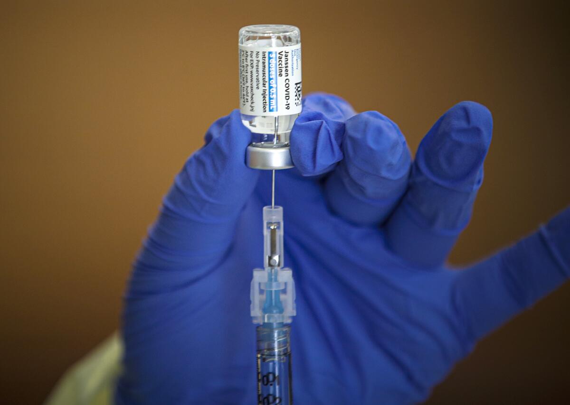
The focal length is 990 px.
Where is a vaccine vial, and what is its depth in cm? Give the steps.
Position in the image: (270, 90)
Endpoints: (269, 169), (270, 24)
Apparent size = sqrt((270 - 269)**2 + (169 - 24)**2) = 145 px
Physical size ~ 3.7 cm
Depth = focal length * physical size / apparent size = 990 * 3.7 / 145 = 25.3 cm
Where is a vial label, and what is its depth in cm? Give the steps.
Position in the image: (270, 80)
Endpoints: (270, 48), (270, 115)
Apparent size = 115 - 48 = 67 px
Physical size ~ 1.7 cm
Depth = focal length * physical size / apparent size = 990 * 1.7 / 67 = 25.1 cm
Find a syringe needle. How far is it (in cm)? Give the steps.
Position in the image: (273, 188)
Endpoints: (273, 170), (273, 207)
Apparent size = 207 - 170 = 37 px
Physical size ~ 1.0 cm
Depth = focal length * physical size / apparent size = 990 * 1.0 / 37 = 26.8 cm
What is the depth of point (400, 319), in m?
0.325
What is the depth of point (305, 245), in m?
0.323
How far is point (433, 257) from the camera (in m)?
0.315
